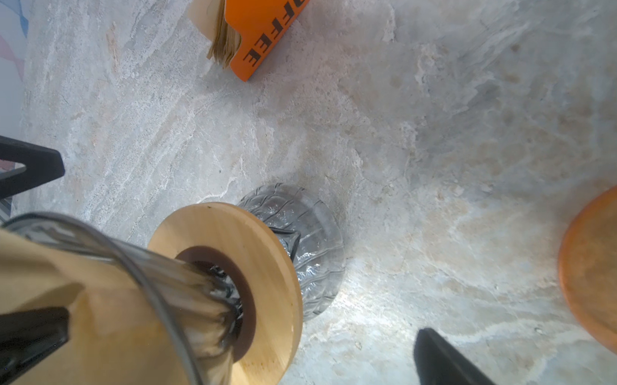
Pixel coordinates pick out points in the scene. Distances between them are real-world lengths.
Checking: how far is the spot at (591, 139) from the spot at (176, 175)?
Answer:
13.3 inches
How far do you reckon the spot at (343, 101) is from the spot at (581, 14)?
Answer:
5.7 inches
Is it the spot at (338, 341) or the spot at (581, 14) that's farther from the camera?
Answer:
the spot at (338, 341)
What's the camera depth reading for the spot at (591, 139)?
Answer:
6.4 inches
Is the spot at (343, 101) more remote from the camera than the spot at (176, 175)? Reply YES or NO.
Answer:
NO
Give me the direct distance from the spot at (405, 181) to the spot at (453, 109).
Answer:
2.2 inches
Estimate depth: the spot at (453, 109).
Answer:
7.3 inches
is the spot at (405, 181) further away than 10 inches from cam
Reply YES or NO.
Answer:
NO
